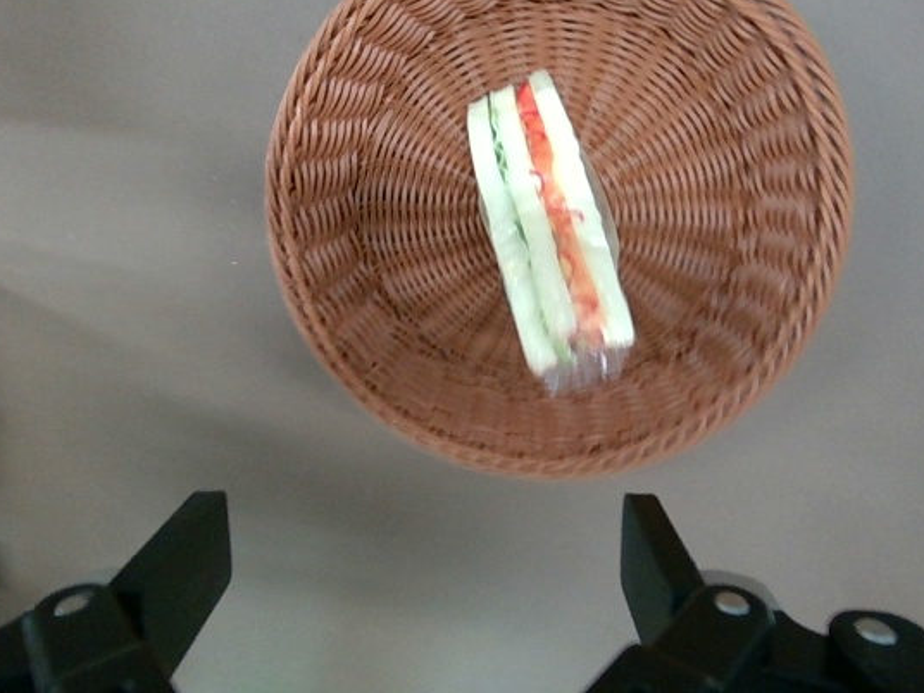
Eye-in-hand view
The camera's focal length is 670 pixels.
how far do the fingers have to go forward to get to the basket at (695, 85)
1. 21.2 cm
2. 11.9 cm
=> 1. 21.2 cm
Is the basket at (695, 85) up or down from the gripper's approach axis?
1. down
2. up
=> 2. up
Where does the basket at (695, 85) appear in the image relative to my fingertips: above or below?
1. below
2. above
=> 2. above
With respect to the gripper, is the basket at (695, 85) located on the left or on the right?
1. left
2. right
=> 2. right
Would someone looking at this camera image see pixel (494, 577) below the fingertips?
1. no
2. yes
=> 2. yes
